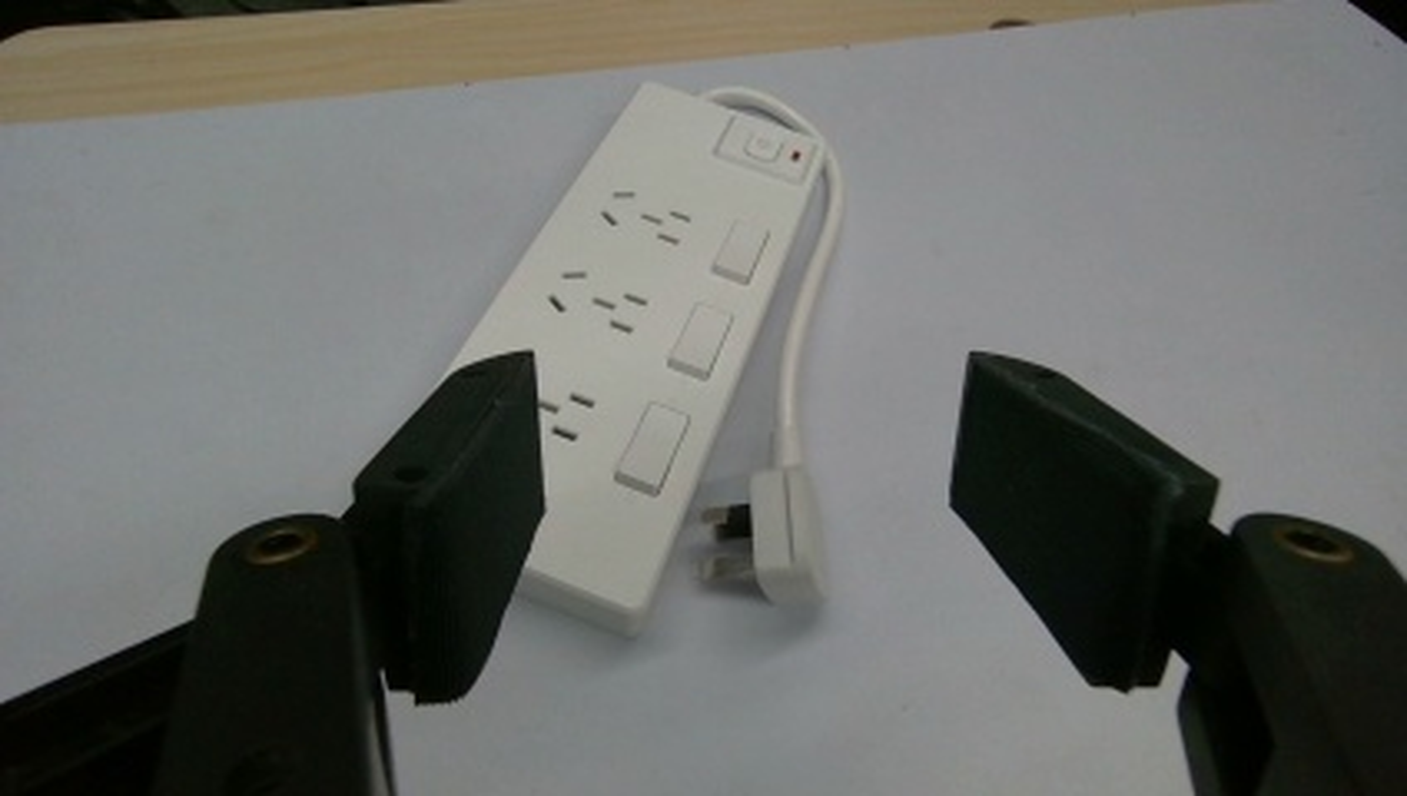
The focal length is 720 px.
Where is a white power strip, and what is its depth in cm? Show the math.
Pixel: (632, 300)
Opposite edges: (497, 300), (732, 392)
Size in pixels = sqrt((732 - 497)^2 + (392 - 300)^2) = 252 px
Real size ≈ 8.4 cm
Depth = focal length * real size / size in pixels = 720 * 8.4 / 252 = 24.0 cm
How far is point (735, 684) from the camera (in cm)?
21.1
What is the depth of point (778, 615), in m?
0.223
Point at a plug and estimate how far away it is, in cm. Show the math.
Pixel: (774, 522)
Opposite edges: (763, 472), (763, 592)
Size in pixels = 592 - 472 = 120 px
Real size ≈ 3.4 cm
Depth = focal length * real size / size in pixels = 720 * 3.4 / 120 = 20.4 cm
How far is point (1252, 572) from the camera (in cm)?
6.5
